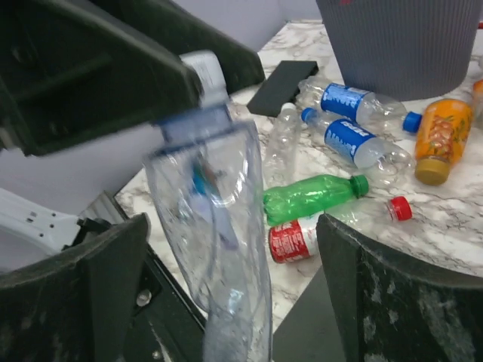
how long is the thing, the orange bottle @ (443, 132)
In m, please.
0.121 m

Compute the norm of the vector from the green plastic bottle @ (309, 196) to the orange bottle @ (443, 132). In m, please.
0.194 m

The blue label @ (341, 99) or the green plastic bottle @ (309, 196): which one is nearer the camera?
the green plastic bottle

